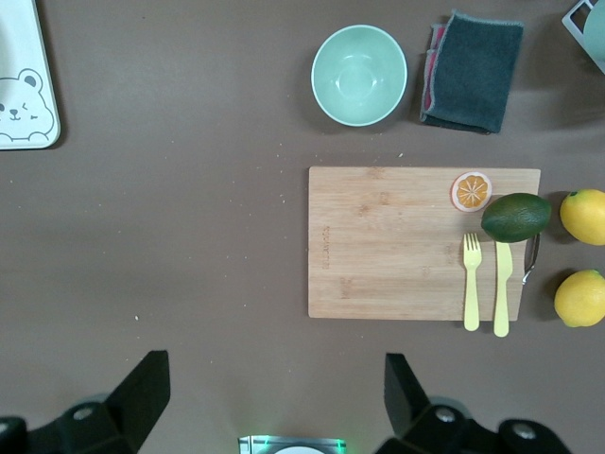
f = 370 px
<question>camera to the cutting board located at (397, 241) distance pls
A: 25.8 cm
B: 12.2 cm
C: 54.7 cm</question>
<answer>C</answer>
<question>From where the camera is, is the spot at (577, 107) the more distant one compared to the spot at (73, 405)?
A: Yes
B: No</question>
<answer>B</answer>
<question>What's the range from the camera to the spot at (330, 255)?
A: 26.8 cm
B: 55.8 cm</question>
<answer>B</answer>
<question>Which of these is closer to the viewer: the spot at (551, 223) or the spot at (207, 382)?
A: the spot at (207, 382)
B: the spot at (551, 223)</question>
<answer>B</answer>
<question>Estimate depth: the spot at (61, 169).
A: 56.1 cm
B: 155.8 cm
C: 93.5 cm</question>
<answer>A</answer>
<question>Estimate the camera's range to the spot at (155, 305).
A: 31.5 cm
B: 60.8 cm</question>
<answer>B</answer>
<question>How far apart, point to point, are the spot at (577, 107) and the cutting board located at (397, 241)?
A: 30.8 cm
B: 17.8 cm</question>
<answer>A</answer>
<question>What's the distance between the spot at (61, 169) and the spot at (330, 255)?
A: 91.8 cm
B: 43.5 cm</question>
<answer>B</answer>
